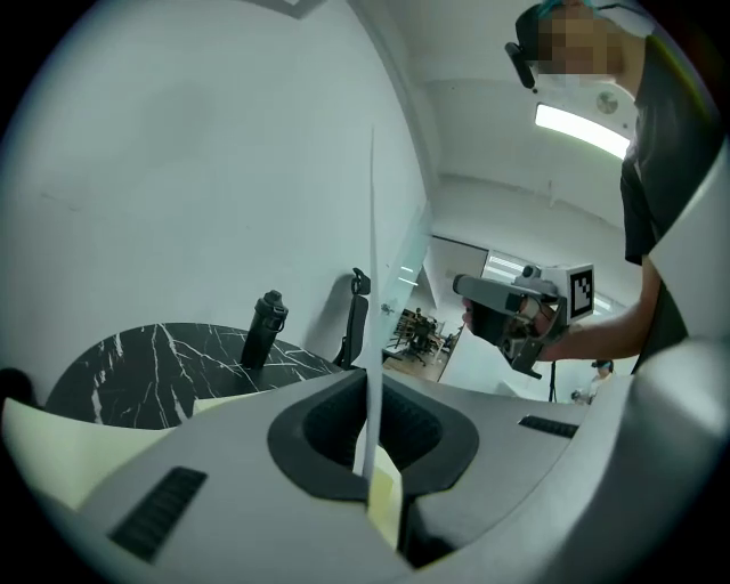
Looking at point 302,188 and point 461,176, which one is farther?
point 461,176

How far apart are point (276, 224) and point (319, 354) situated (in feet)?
3.298

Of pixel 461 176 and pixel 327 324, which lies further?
pixel 461 176

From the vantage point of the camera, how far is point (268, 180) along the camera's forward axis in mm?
593

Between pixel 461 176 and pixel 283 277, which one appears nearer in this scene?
pixel 283 277

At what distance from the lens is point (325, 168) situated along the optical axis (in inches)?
30.84

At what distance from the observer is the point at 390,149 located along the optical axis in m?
1.150

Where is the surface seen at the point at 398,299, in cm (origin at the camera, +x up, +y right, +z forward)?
(-12.9, 46.8, 226.0)

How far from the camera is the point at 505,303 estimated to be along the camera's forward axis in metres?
0.163

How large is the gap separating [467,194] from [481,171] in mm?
454

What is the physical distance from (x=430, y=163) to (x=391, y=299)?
2044mm

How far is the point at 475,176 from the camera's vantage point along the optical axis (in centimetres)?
221.7

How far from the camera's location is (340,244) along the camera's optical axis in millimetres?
1096

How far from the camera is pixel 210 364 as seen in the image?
31.5cm

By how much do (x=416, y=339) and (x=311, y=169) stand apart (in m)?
4.199

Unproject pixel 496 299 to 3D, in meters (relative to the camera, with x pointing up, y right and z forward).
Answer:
(-0.011, 0.152, 0.169)

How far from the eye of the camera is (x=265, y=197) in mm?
614
